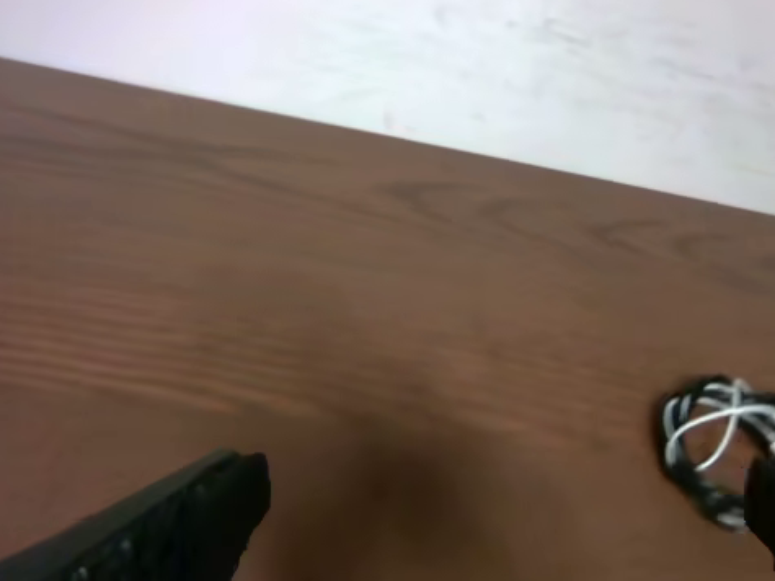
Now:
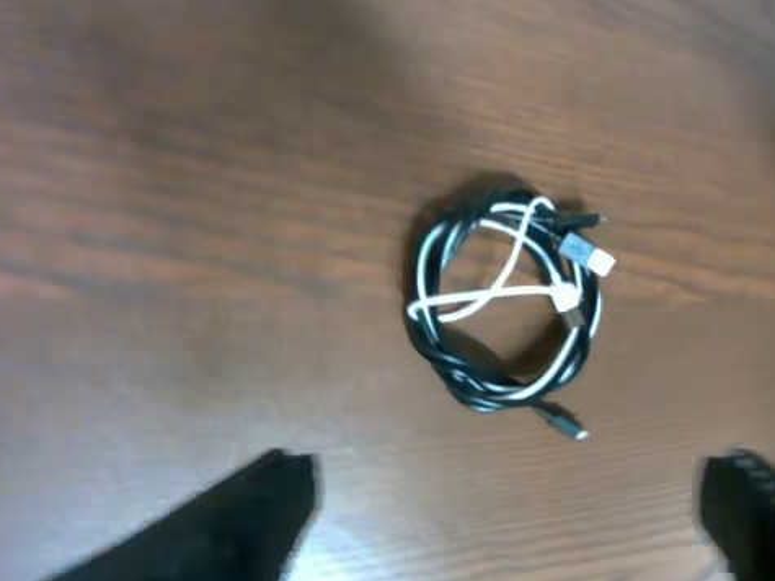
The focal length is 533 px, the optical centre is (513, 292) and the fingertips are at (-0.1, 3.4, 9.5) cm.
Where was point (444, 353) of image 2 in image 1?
[698, 479]
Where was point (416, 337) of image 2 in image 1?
[674, 475]
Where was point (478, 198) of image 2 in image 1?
[694, 383]
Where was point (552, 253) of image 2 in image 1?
[762, 419]
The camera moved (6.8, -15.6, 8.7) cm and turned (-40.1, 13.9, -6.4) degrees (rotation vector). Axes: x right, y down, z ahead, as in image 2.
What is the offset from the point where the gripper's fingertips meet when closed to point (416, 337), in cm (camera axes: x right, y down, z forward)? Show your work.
Match in image 1: (674, 475)
Lens distortion: small
Without the rotation = (674, 475) rotated by (40.1, -13.9, 6.4) degrees = (537, 94)
Parallax in y = 94 − 337 = -243 px
Pixels from centre = 94 − 292 = -198 px
Depth = (focal length × move down − pixels from centre × move ahead) / parallax = (533 × (-15.6) − (-198) × 8.7) / (-243) = (-8314.8 − (-1722.6)) / (-243) = -6592.2 / (-243) = 27.1 cm
Right of the camera = (x − centre x) × depth / focal length = (416 − 513) × 27.1 / 533 = -4.9 cm
Down from the camera = (y − centre y) × depth / focal length = (337 − 292) × 27.1 / 533 = 2.3 cm
Offset = (right, down, depth) − fingertips = (-4.9, 2.3, 27.1) − (-0.1, 3.4, 9.5) = (-4.8, -1.1, 17.6) cm
Is that point where the fingertips would close? no
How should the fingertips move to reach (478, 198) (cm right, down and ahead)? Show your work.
Match in image 1: (694, 383)
Lens distortion: small
Without the rotation = (694, 383) rotated by (40.1, -13.9, 6.4) degrees = (578, -1)
Parallax in y = -1 − 198 = -199 px
Pixels from centre = -1 − 292 = -293 px
Depth = (focal length × move down − pixels from centre × move ahead) / parallax = (533 × (-15.6) − (-293) × 8.7) / (-199) = (-8314.8 − (-2549.1)) / (-199) = -5765.7 / (-199) = 29.0 cm
Right of the camera = (x − centre x) × depth / focal length = (478 − 513) × 29.0 / 533 = -1.9 cm
Down from the camera = (y − centre y) × depth / focal length = (198 − 292) × 29.0 / 533 = -5.1 cm
Offset = (right, down, depth) − fingertips = (-1.9, -5.1, 29.0) − (-0.1, 3.4, 9.5) = (-1.8, -8.5, 19.5) cm
Is that point where the fingertips would close? no
